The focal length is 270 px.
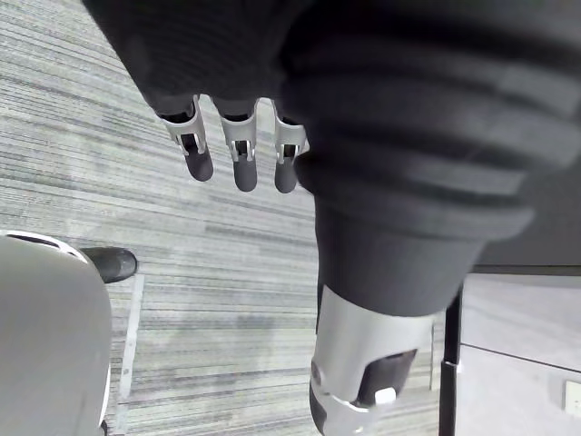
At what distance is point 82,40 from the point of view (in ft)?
1.740

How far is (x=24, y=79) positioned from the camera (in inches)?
19.11

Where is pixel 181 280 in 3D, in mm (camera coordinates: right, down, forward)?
(-250, 115, 589)

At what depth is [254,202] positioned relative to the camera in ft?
2.221

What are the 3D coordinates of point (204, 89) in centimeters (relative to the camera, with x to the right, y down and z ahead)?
(-2.6, -3.8, 7.6)

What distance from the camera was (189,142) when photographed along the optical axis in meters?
0.152

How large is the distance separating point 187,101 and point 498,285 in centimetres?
110.1

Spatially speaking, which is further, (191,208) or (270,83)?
(191,208)

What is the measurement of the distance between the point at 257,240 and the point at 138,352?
0.334m

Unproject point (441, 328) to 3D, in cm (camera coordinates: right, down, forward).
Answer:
(54.0, 38.2, 102.8)

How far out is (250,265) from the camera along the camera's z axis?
2.179ft

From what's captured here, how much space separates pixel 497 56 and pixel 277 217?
2.202 ft

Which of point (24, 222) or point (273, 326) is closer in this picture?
point (24, 222)

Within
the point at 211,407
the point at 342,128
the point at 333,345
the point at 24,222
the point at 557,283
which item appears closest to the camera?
the point at 342,128

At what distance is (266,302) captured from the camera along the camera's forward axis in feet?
2.231

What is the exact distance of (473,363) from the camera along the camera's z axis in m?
0.940

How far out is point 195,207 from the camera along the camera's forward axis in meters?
0.611

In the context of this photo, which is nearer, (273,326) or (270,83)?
(270,83)

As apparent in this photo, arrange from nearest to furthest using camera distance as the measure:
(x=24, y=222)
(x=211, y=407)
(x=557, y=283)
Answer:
1. (x=24, y=222)
2. (x=211, y=407)
3. (x=557, y=283)

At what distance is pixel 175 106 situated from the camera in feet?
0.375

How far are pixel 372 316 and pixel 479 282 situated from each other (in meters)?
1.108

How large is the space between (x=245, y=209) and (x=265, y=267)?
15.2cm

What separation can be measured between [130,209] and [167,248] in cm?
10.5
